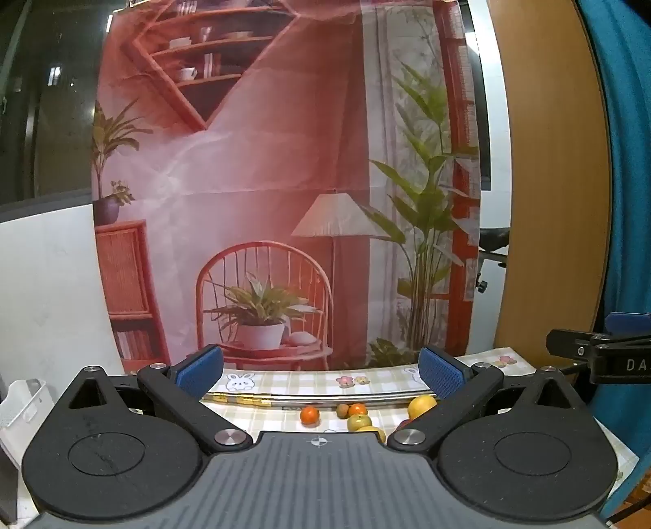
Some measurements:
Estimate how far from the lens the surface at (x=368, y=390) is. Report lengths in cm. About 67.5 centimeters.
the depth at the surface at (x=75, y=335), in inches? About 40.1 inches.
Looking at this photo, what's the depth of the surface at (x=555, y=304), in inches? About 25.6 inches.
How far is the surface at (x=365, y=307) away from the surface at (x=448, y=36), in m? About 0.996 meters.
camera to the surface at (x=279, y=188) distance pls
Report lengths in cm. About 81.5 centimeters.
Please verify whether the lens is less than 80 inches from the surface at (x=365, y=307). Yes.
